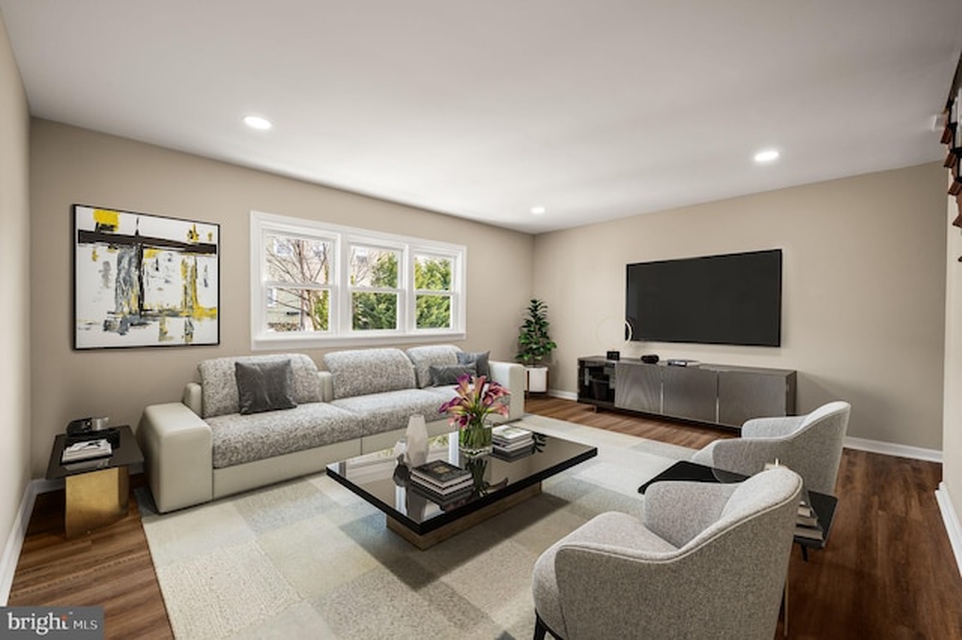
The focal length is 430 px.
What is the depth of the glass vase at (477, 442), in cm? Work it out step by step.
Opposite edges: (475, 423), (475, 458)
Actual size ≈ 22.9 cm
Size in pixels = 458 − 423 = 35 px
Depth = focal length × actual size ÷ size in pixels = 430 × 22.9 ÷ 35 = 281.3 cm
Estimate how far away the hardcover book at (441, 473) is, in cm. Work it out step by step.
Opposite edges: (412, 471), (471, 477)
Actual size ≈ 32.9 cm
Size in pixels = √((471 − 412)² + (477 − 471)²) = 59 px
Depth = focal length × actual size ÷ size in pixels = 430 × 32.9 ÷ 59 = 239.8 cm
